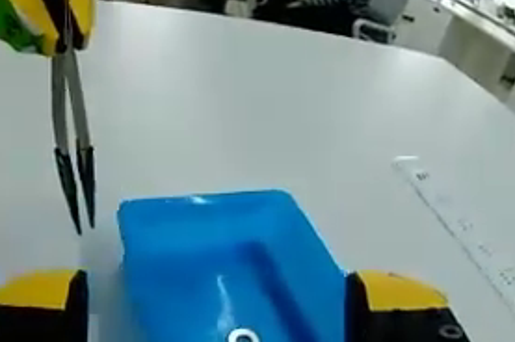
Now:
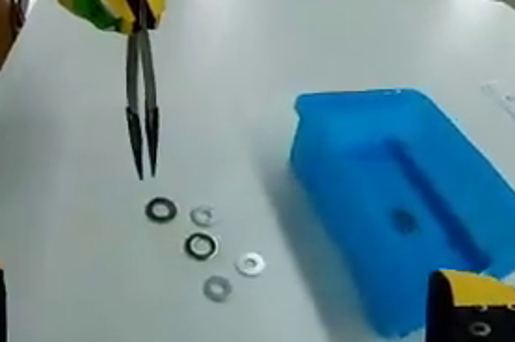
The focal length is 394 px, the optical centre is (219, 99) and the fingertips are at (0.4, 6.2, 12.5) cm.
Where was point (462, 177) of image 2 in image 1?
[321, 297]
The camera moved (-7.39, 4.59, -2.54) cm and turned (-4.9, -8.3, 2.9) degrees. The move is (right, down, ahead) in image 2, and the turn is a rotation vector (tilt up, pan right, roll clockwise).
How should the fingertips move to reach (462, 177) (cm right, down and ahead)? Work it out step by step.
Match in image 1: (321, 297)
Lens distortion: too large to triangulate
Depth: about 24.3 cm
Right of the camera: about 17.6 cm
Down from the camera: about 5.7 cm
Offset = (right, down, depth) - fingertips = (17.6, 5.7, 24.3) - (0.4, 6.2, 12.5) = (17.2, -0.5, 11.8) cm
Would closing now pinch that exact spot? no
